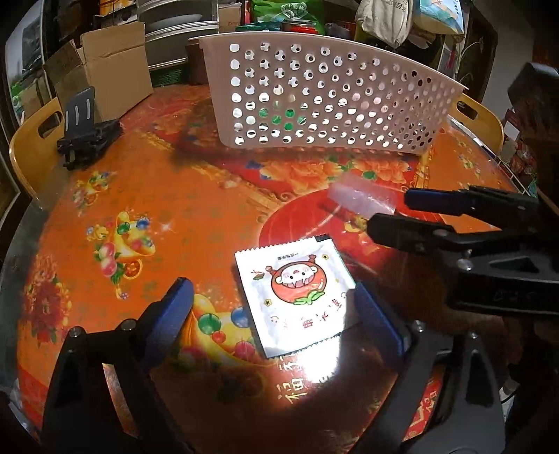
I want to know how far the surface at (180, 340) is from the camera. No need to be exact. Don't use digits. ten centimetres
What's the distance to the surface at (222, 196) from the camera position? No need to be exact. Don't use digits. eighteen centimetres
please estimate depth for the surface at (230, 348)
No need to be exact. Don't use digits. ten centimetres
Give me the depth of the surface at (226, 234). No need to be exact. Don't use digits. fifteen centimetres
